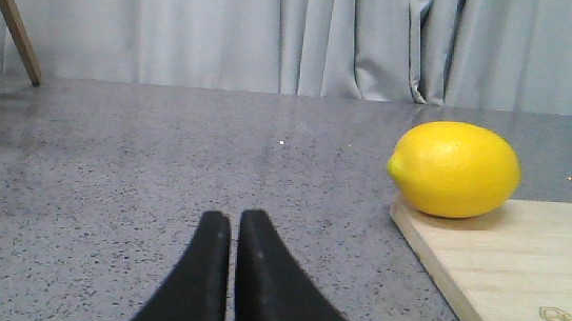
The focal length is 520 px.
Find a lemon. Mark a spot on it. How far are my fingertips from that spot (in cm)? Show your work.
Where the fingertips would meet: pixel (233, 247), depth ≈ 11.6 cm
Lemon: pixel (453, 168), depth ≈ 32.7 cm
Forward = object depth - fingertip depth = 32.7 - 11.6 = 21.1 cm
Right of the fingertips ≈ 13.7 cm
Down from the fingertips ≈ 1.0 cm
Distance = √(forward² + right² + down²) = √(21.1² + 13.7² + 1.0²) = 25.2 cm
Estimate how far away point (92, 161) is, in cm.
44.9
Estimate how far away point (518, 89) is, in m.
0.752
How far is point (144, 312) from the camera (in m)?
0.073
